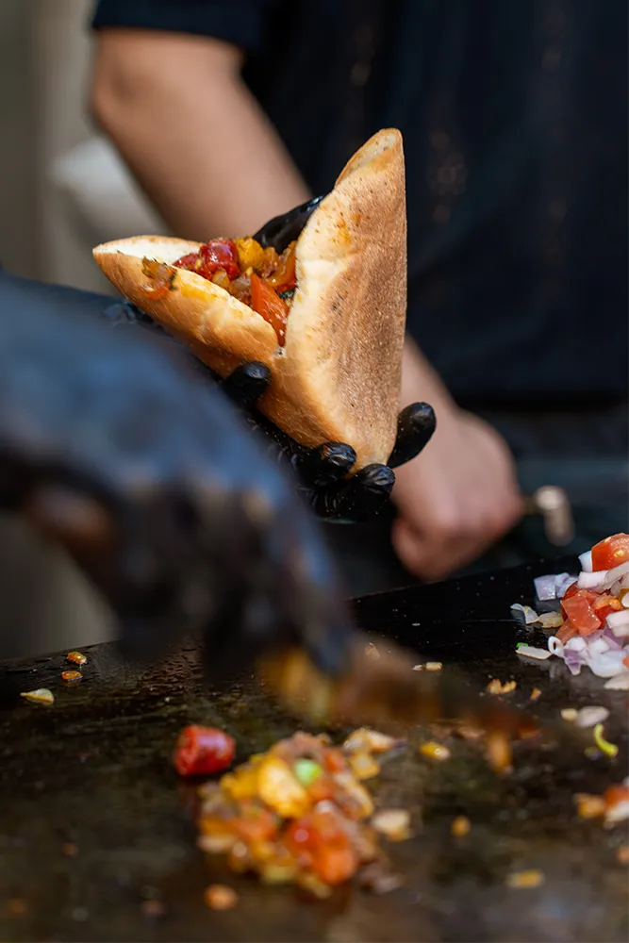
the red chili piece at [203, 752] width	2.0 cm
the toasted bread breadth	12.9 cm
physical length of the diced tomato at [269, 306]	3.5 cm
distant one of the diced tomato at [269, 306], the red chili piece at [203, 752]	The diced tomato
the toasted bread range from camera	74.4 cm
